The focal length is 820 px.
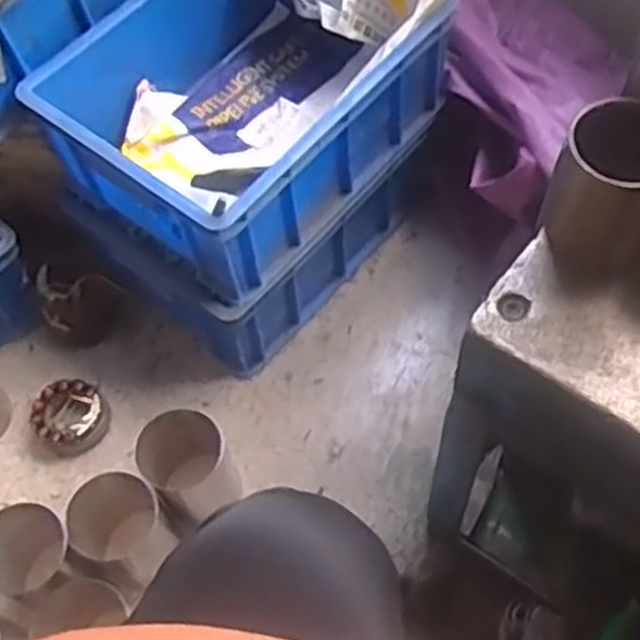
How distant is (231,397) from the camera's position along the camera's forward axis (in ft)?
3.346

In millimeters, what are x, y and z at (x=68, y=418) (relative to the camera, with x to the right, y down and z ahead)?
(-299, 122, 999)

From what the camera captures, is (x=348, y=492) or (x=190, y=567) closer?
(x=190, y=567)

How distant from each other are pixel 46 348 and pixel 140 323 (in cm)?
13.2

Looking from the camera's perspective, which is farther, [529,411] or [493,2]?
[493,2]

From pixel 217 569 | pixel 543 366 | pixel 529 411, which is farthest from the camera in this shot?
pixel 529 411

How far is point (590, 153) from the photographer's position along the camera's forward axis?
1.668 feet

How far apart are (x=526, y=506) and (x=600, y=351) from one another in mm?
437

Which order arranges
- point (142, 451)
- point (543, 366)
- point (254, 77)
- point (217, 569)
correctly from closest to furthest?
point (217, 569)
point (543, 366)
point (142, 451)
point (254, 77)

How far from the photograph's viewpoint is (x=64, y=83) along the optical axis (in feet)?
3.107

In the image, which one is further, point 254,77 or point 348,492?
point 254,77

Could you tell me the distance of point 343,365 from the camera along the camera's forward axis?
3.415ft

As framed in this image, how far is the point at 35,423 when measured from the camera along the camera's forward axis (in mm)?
1004

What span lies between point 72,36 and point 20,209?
0.653ft

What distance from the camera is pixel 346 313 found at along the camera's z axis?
42.70 inches

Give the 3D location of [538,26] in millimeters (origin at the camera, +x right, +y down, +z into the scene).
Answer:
(284, -373, 1094)

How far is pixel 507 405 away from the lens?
593mm

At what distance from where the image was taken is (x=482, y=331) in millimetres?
541

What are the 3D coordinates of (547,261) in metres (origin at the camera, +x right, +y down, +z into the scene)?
(0.160, -0.040, 0.575)

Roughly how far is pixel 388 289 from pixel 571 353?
0.580 metres

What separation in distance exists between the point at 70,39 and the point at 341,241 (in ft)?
1.208

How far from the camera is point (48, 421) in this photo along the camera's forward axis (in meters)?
1.003

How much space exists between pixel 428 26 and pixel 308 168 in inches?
8.33
